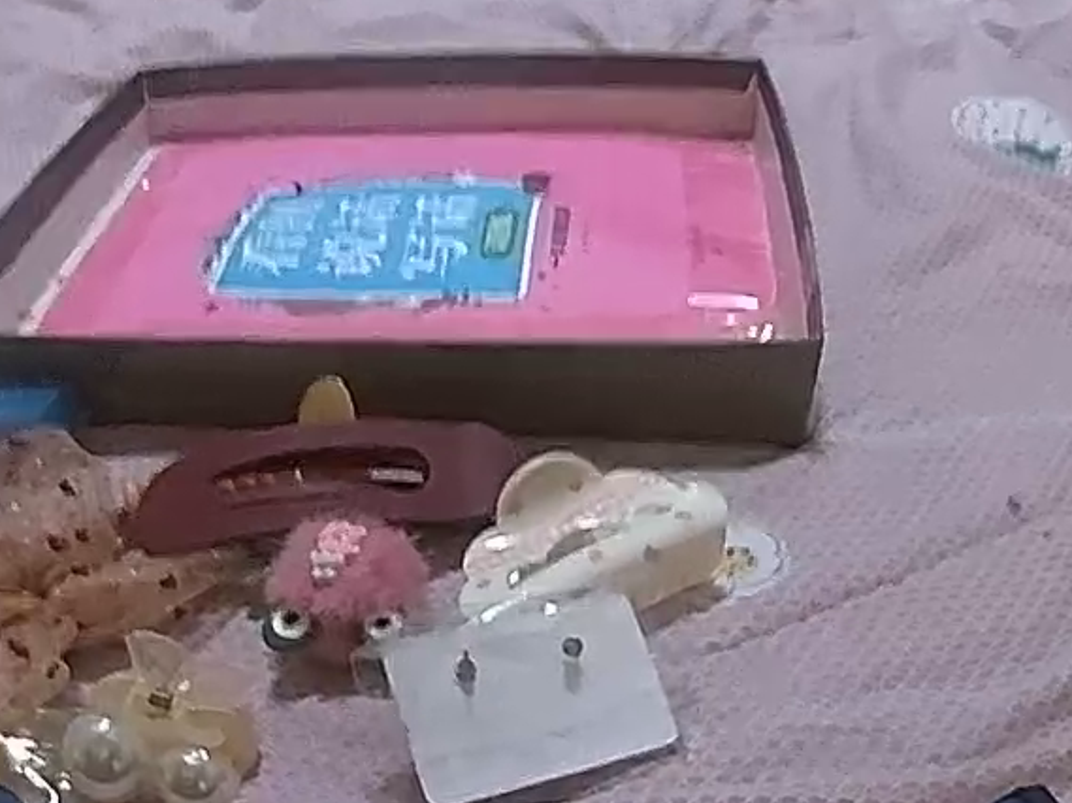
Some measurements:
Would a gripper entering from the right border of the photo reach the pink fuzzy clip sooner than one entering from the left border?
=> No
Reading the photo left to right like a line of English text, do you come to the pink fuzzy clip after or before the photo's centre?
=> Before
